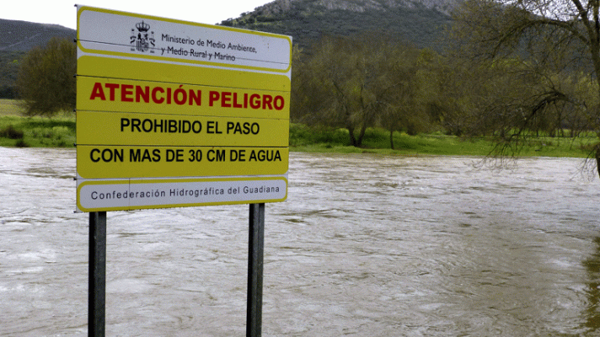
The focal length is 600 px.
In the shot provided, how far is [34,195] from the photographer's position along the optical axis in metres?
15.2

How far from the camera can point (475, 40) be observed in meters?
14.3

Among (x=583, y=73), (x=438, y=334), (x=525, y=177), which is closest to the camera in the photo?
(x=438, y=334)

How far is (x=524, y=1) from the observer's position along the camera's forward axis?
1334 centimetres

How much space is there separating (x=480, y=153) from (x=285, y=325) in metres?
44.8

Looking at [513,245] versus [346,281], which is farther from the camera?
[513,245]

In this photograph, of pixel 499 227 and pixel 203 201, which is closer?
pixel 203 201

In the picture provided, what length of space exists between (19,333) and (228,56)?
3.46m

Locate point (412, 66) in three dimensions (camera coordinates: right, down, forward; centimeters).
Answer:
(907, -819, 4803)

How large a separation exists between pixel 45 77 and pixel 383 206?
153 ft

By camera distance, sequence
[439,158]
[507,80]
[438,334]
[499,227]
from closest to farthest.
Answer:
[438,334]
[499,227]
[507,80]
[439,158]

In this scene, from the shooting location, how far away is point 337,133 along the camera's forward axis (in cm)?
5150

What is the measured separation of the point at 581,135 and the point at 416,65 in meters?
36.4

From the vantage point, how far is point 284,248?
9484 mm

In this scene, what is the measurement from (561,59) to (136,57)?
13268 mm

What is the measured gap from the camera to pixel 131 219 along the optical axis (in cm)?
1210

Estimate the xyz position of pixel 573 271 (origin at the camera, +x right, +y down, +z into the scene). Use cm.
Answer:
(392, 148, 854)

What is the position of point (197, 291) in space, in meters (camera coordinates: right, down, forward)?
(-1.18, 1.42, 6.88)

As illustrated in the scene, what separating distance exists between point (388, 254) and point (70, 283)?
4.68 metres

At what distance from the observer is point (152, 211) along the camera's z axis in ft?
44.5

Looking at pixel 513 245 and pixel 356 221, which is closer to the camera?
pixel 513 245

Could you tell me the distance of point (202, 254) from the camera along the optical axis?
895cm

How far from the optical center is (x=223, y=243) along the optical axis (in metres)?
9.86
